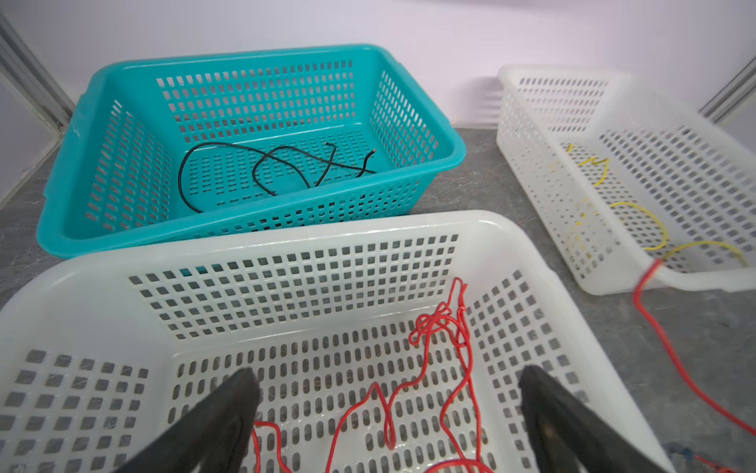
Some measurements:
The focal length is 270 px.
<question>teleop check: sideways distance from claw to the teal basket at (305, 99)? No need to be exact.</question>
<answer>11cm left to line up with the teal basket at (305, 99).</answer>
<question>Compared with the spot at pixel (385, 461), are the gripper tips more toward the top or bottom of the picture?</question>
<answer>The gripper tips are closer to the top edge than the spot at pixel (385, 461).</answer>
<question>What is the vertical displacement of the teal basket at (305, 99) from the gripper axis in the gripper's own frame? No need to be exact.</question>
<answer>Shift 8cm up to line up.</answer>
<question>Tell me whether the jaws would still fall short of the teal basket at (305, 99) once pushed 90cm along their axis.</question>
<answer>nope</answer>
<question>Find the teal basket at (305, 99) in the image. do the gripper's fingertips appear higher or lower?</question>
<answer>The gripper's fingertips are lower in the image.</answer>
